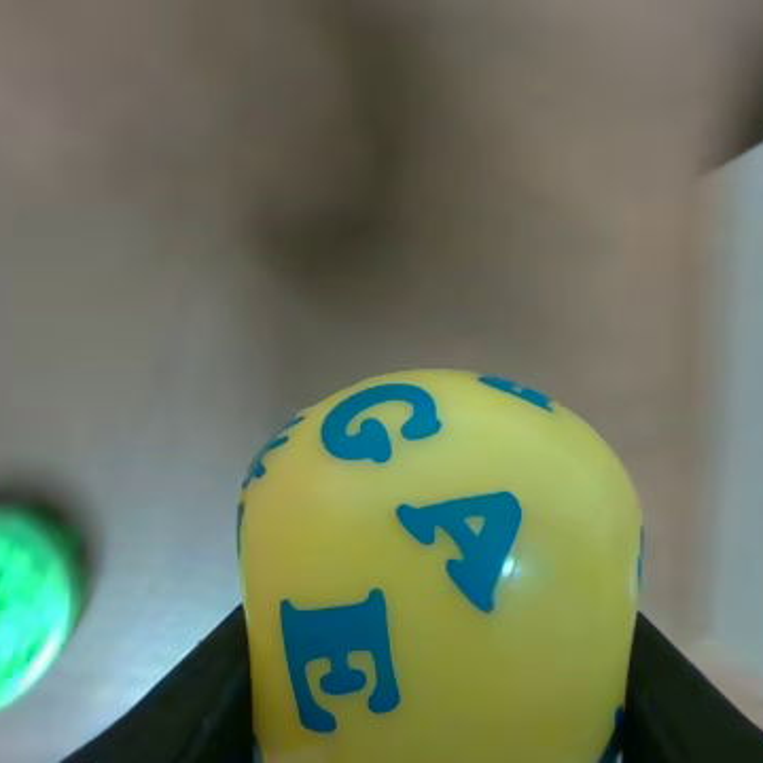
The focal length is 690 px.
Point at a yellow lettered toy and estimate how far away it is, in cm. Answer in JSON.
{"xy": [439, 556], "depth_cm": 6.7}
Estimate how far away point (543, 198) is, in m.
0.263
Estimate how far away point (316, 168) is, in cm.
24.7
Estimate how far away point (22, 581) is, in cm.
19.8
